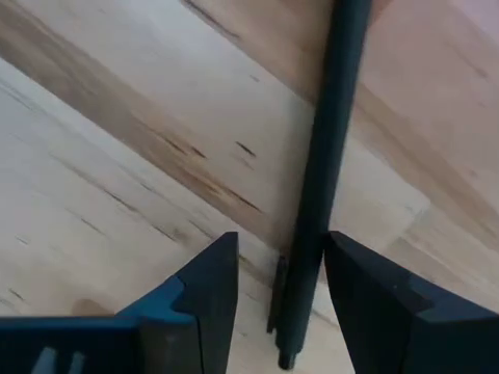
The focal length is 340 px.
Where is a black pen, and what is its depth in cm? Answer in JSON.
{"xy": [324, 156], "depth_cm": 10.1}
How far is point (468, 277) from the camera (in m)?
0.116
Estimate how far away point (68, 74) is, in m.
0.102
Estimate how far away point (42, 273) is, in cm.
12.2
